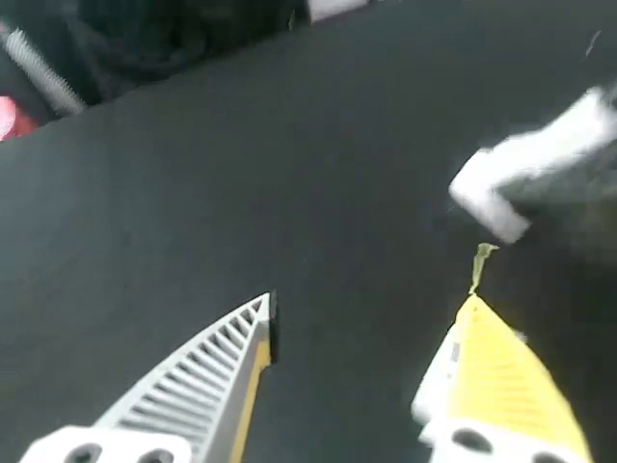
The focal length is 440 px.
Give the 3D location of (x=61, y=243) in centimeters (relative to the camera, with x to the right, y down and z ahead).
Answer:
(-18.1, 1.4, 33.6)

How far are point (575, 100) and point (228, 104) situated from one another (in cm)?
25.7

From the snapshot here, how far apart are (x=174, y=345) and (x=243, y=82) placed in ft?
0.772

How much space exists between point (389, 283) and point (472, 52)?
0.205 meters

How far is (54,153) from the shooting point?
400mm

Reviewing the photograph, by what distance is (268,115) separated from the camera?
355mm

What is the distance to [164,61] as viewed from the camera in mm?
463

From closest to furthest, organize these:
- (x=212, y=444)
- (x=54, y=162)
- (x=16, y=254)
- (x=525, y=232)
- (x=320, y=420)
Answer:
(x=212, y=444) → (x=320, y=420) → (x=525, y=232) → (x=16, y=254) → (x=54, y=162)

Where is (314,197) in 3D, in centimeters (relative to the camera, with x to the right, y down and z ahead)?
(1.1, -1.9, 29.7)

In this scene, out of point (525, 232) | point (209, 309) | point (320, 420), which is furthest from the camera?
point (209, 309)

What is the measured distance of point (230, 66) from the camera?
406mm

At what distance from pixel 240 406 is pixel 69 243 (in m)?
0.289

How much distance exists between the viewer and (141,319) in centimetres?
28.0

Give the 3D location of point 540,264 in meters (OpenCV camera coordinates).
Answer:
(0.128, 0.021, 0.232)

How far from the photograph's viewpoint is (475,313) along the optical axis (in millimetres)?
118

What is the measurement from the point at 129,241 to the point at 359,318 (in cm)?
17.8

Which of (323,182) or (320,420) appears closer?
(320,420)

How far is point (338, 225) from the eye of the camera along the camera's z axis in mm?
279

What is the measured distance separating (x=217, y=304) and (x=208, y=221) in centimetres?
6.6

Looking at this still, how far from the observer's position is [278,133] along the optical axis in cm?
34.0

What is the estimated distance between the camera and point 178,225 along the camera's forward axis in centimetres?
31.5

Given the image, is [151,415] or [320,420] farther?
[320,420]

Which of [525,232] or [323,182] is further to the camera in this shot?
[323,182]
